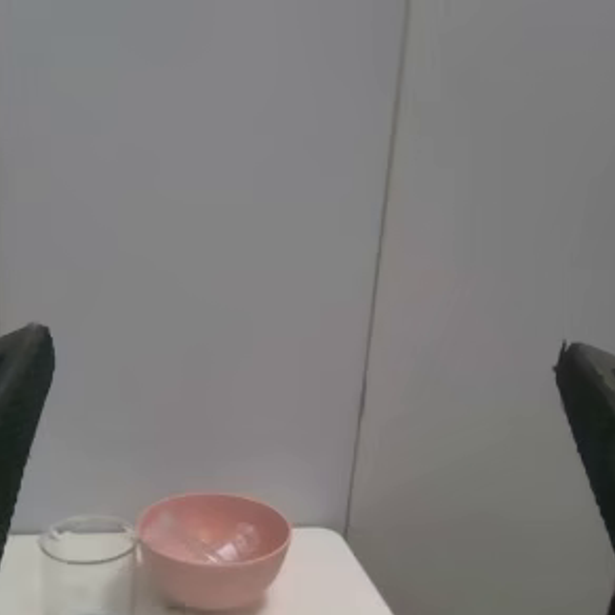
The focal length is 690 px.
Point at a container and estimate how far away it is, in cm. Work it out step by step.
Location: (87, 601)
Edges: (43, 596), (133, 596)
Apparent size = 133 - 43 = 90 px
Actual size ≈ 7.0 cm
Depth = focal length * actual size / apparent size = 690 * 7.0 / 90 = 53.7 cm
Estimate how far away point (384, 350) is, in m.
0.781
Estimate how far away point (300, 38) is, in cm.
67.2
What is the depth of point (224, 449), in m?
0.782
